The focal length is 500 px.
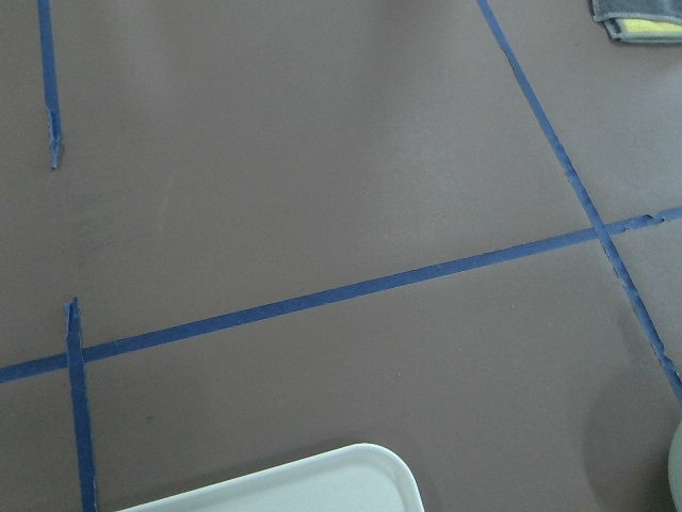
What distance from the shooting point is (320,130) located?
1.338 feet

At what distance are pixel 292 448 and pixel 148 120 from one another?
0.896 ft

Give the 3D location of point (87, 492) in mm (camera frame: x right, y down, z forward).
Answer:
(-152, 140, 296)

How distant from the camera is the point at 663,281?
38.9cm

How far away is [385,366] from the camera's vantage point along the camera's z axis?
34.2cm

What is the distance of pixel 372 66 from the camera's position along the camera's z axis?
17.26 inches

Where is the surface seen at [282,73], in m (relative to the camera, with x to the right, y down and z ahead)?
(-0.050, -0.159, 0.425)

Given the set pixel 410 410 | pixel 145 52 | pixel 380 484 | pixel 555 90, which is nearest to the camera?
pixel 380 484

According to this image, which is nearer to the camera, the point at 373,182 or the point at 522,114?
the point at 373,182

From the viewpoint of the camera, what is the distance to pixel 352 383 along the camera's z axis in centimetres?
33.6

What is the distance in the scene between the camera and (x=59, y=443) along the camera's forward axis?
30.4 centimetres

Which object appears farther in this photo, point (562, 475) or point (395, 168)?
point (395, 168)

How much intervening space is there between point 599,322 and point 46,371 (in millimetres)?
387

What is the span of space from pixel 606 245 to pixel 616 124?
0.125m

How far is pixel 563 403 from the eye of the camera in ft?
1.133

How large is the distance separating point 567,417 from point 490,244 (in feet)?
0.440

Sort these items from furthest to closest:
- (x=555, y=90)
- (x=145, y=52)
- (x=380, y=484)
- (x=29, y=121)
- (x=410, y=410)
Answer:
(x=555, y=90) → (x=145, y=52) → (x=29, y=121) → (x=410, y=410) → (x=380, y=484)

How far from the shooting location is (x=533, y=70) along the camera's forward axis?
1.495ft

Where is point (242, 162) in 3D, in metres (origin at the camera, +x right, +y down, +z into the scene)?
(-0.078, -0.076, 0.389)

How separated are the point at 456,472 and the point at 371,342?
0.326 feet

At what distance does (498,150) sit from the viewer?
0.419 metres

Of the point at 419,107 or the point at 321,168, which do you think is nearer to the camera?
the point at 321,168

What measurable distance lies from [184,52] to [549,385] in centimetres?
39.2
